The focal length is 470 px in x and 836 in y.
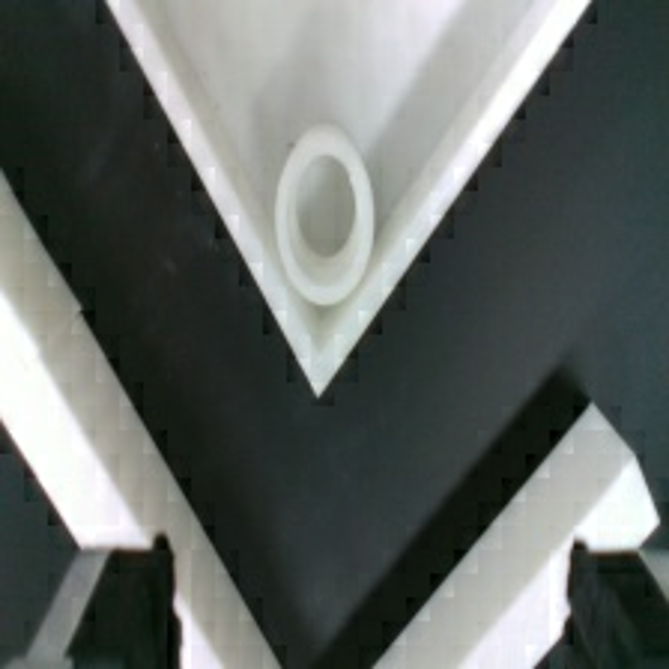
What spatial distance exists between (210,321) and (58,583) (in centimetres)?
9.8

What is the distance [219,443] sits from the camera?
19.7 cm

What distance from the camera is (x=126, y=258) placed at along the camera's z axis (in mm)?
183

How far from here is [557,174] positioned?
0.606ft

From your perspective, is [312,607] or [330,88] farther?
[312,607]

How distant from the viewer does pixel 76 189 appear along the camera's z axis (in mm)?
178

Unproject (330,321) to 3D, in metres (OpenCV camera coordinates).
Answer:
(-0.003, -0.002, 0.159)

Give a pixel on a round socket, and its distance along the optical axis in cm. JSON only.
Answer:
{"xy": [324, 216], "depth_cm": 18.3}

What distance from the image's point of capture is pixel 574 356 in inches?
7.77

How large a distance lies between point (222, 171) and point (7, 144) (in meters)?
0.090

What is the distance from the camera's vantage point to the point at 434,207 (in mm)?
155

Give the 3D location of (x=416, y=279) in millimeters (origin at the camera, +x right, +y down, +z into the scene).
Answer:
(31, -11, 189)

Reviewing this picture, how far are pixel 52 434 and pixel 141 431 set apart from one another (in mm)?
32

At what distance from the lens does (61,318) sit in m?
0.177

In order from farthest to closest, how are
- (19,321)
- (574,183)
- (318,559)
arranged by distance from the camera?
(318,559) → (574,183) → (19,321)

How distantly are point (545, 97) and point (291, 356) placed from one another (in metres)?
0.113

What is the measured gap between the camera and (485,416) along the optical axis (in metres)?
0.200

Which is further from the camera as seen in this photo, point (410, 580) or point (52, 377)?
point (410, 580)
